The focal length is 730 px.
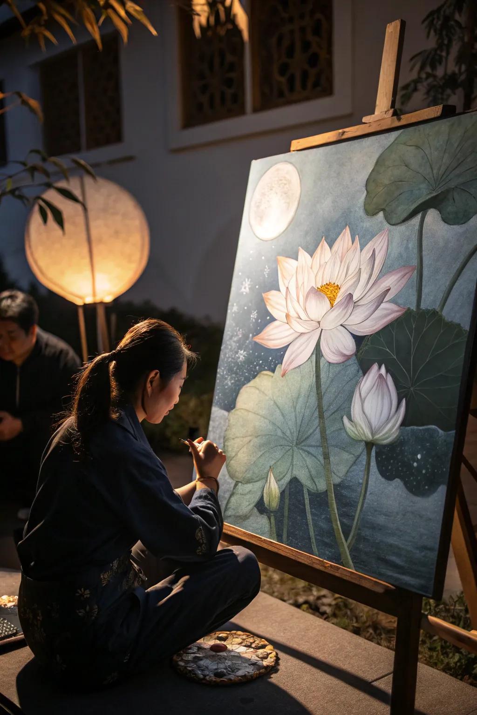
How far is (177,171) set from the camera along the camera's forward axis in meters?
5.34

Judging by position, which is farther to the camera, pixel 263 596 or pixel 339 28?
pixel 339 28

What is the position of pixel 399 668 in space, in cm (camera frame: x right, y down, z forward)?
(37, 72, 169)

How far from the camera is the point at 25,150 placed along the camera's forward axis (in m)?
6.39

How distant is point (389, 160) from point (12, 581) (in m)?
2.07

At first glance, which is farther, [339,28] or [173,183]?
[173,183]

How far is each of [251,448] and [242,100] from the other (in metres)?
3.13

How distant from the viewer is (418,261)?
5.90 ft

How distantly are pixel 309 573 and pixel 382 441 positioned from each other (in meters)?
0.40

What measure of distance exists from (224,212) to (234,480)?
3.24 meters

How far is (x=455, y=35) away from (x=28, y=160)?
14.4 ft

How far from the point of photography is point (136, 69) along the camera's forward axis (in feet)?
17.8

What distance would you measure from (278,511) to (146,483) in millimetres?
439

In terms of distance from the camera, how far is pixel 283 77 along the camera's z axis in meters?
4.30

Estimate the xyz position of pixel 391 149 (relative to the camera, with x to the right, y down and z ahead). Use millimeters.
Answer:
(406, -552, 1937)

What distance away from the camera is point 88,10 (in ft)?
7.93

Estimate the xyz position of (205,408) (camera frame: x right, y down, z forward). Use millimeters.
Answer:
(-241, 371, 5348)

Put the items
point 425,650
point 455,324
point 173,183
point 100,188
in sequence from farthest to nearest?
point 173,183 → point 100,188 → point 425,650 → point 455,324

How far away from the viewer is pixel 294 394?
2.04 metres

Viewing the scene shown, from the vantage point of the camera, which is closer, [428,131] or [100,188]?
[428,131]

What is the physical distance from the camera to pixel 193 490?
7.07 feet

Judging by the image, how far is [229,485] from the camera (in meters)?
2.17

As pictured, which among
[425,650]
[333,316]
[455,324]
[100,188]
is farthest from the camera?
[100,188]
